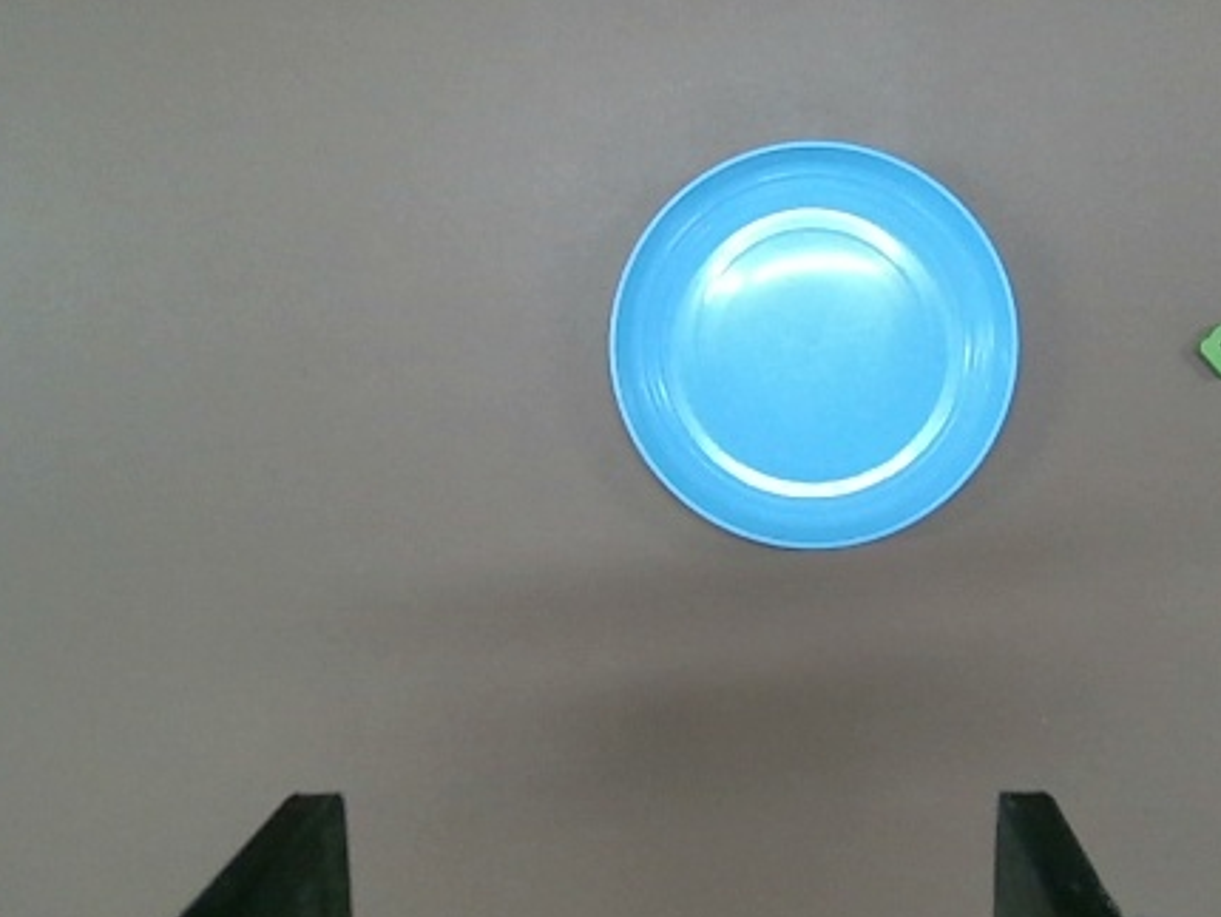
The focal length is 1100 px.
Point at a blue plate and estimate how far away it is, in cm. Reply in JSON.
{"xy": [813, 330], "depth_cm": 55.1}
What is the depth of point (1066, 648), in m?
0.566
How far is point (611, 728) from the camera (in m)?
0.571
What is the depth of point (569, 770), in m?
0.573
